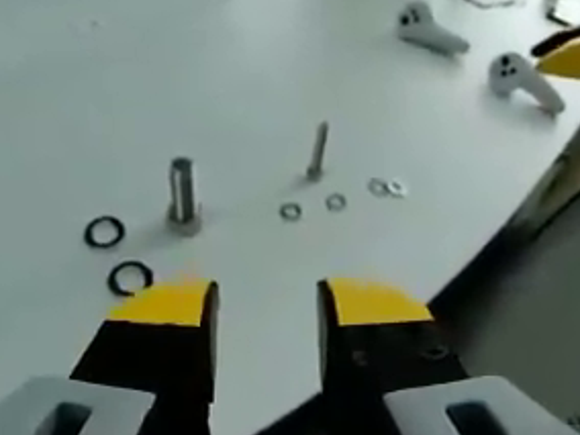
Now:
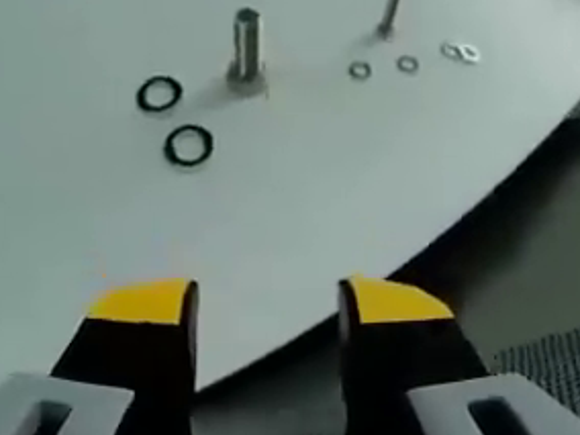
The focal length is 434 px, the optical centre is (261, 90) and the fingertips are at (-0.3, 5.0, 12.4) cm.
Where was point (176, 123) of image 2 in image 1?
[120, 259]
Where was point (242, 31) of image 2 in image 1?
[177, 178]
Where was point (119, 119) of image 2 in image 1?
[65, 252]
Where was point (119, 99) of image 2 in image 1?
[66, 234]
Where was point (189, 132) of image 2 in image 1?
[131, 267]
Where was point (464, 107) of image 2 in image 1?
[391, 237]
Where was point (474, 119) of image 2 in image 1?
[402, 246]
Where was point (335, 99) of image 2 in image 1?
[268, 237]
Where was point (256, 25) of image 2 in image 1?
[190, 172]
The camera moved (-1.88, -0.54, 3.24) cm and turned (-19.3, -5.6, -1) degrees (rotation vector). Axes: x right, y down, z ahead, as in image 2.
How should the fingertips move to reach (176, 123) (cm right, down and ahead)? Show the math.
In image 1: (120, 259)
Lens distortion: too large to triangulate
Depth ≈ 31.2 cm
Right of the camera = (x − centre x) × depth ÷ focal length = (176 − 261) × 31.2 ÷ 434 = -6.1 cm
Down from the camera = (y − centre y) × depth ÷ focal length = (123 − 90) × 31.2 ÷ 434 = 2.4 cm
Offset = (right, down, depth) − fingertips = (-6.1, 2.4, 31.2) − (-0.3, 5.0, 12.4) = (-5.8, -2.6, 18.8) cm
Between the fingers? no
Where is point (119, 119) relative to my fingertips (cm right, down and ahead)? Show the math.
In image 1: (65, 252)
Lens distortion: too large to triangulate
Depth ≈ 31.3 cm
Right of the camera ≈ -10.7 cm
Down from the camera ≈ 2.2 cm
Offset = (right, down, depth) − fingertips = (-10.7, 2.2, 31.3) − (-0.3, 5.0, 12.4) = (-10.4, -2.8, 18.9) cm
Between the fingers? no
